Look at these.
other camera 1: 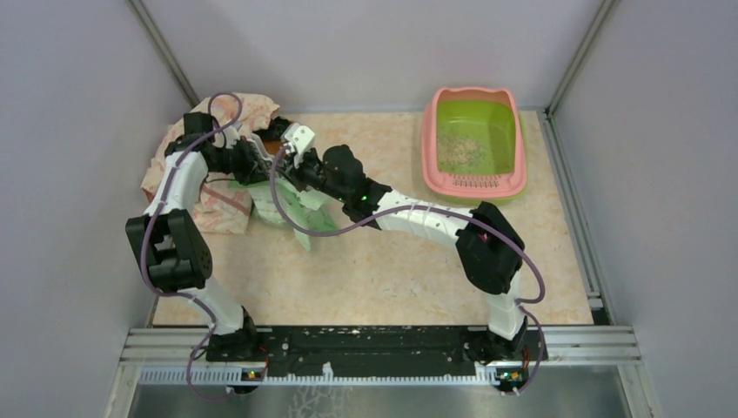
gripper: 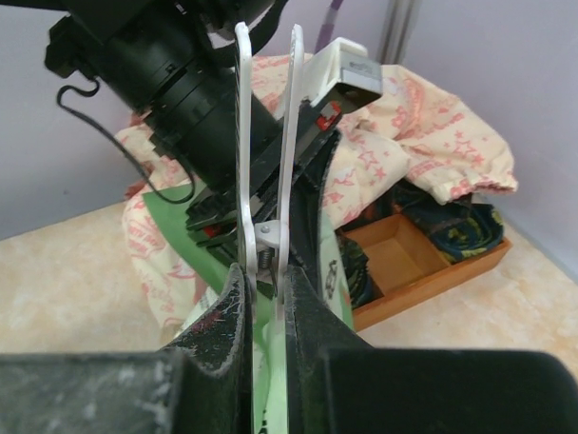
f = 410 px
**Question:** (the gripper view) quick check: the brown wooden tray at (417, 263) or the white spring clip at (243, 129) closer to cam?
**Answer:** the white spring clip

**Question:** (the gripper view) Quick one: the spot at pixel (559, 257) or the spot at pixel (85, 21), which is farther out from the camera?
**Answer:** the spot at pixel (559, 257)

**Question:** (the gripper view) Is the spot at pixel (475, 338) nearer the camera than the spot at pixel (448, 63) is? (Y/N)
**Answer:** Y

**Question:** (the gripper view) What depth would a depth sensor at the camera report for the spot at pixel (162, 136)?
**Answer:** 21.5 centimeters

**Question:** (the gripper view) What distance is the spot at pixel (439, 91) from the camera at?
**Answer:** 53.1 centimeters

